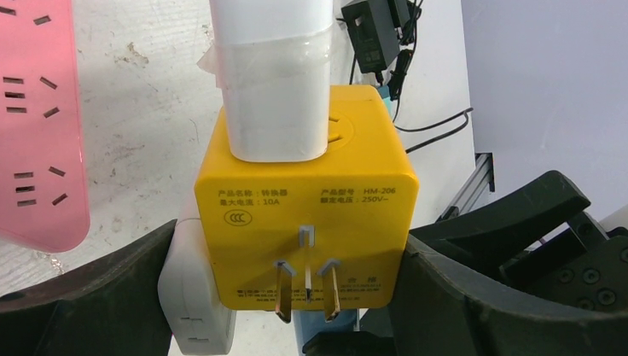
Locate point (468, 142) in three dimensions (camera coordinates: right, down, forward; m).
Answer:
(0.292, -0.066, 0.712)

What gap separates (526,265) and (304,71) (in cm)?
15.2

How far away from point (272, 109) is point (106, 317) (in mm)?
63

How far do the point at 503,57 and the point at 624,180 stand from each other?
302 millimetres

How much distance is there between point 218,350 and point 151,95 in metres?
0.176

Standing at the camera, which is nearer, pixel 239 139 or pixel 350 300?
pixel 239 139

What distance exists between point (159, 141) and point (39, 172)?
0.278 ft

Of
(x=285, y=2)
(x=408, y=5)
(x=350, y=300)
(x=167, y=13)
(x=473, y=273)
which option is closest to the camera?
(x=285, y=2)

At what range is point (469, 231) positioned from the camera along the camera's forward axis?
173 millimetres

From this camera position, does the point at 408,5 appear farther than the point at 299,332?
Yes

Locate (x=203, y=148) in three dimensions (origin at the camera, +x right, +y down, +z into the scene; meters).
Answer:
(-0.082, -0.022, 0.270)

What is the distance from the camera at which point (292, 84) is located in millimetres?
82

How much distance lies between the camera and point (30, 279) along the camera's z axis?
0.627 ft

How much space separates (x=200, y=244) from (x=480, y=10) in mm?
742

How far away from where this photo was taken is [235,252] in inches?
4.14

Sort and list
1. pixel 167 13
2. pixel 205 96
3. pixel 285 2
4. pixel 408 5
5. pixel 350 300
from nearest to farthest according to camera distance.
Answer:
pixel 285 2, pixel 350 300, pixel 167 13, pixel 205 96, pixel 408 5

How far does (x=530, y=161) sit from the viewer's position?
0.756m

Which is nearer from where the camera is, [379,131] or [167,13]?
[379,131]

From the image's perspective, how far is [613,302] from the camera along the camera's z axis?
0.137 meters

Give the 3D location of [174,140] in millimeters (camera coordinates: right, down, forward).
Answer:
(-97, -26, 252)

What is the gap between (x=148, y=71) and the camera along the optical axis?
0.770 ft

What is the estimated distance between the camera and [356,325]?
0.473ft

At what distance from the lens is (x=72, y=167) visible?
0.584 ft
